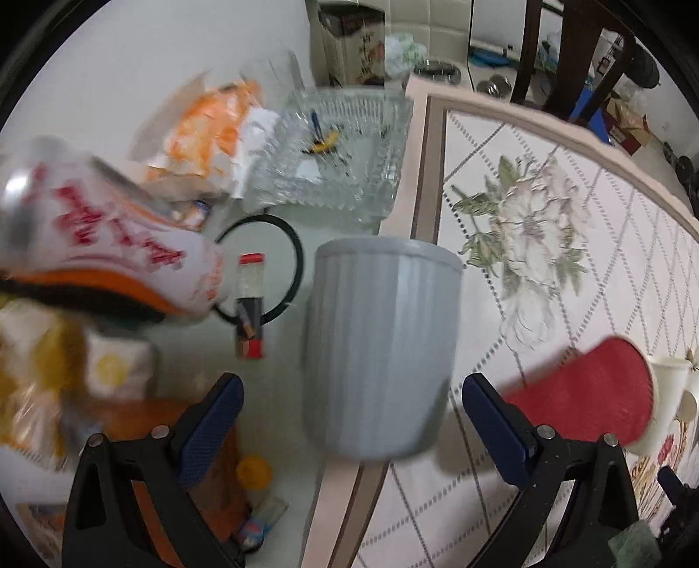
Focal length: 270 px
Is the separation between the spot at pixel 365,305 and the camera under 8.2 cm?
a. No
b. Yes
a. No

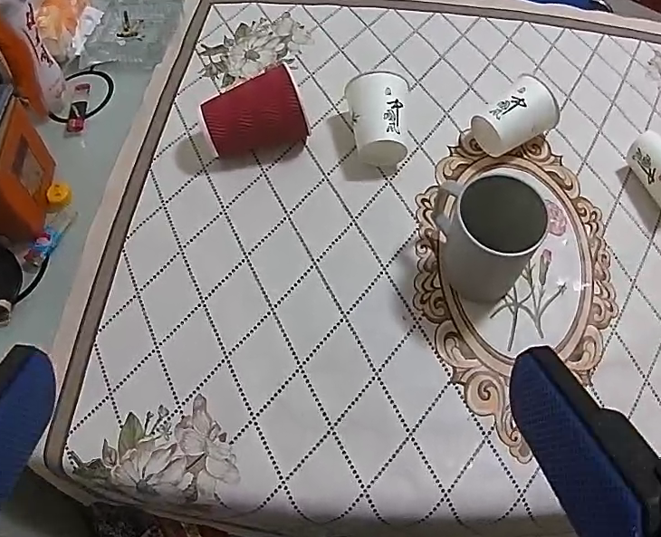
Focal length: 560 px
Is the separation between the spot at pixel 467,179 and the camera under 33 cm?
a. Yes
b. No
b. No

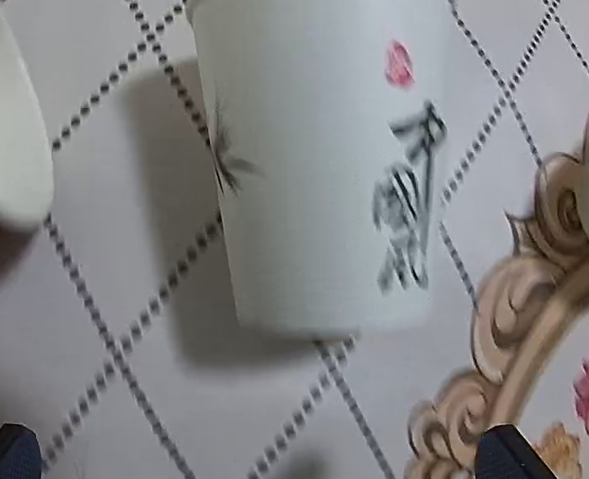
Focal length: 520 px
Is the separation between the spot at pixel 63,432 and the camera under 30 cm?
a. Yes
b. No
a. Yes

